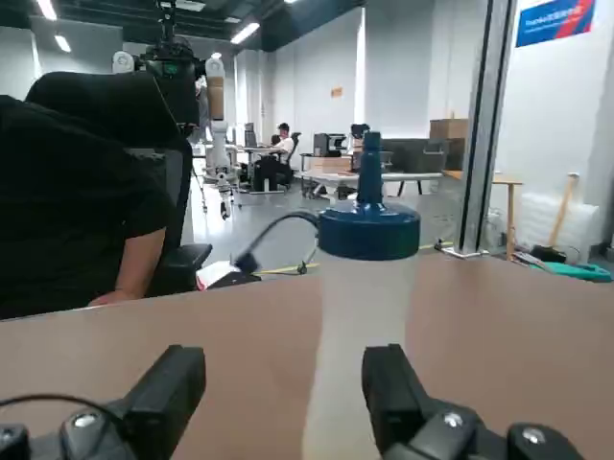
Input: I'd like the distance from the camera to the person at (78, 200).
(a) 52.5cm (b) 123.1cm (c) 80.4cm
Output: c
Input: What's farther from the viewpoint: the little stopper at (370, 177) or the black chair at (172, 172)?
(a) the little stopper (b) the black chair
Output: b
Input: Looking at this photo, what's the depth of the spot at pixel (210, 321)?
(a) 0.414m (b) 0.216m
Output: a
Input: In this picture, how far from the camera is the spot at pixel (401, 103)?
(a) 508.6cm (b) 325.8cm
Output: a
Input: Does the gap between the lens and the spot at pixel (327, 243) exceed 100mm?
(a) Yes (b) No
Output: a
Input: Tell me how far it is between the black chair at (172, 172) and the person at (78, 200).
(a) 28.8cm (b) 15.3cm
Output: a
